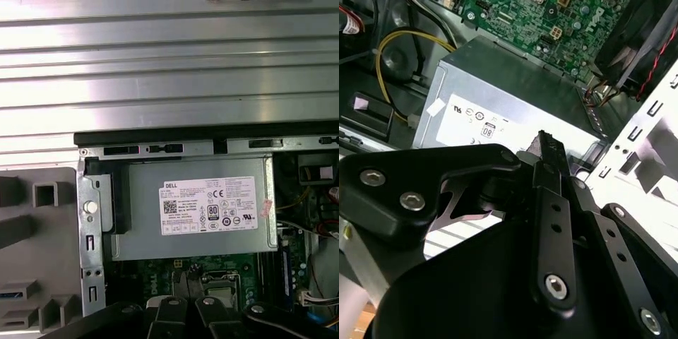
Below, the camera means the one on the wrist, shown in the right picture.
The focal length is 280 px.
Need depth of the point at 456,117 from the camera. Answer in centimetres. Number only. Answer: 21.7
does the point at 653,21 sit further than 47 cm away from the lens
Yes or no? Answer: No.
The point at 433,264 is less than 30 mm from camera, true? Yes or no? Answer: No.
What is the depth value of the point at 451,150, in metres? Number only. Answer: 0.103
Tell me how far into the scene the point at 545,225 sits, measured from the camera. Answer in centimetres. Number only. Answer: 8.0
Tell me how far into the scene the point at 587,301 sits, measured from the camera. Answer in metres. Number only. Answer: 0.071
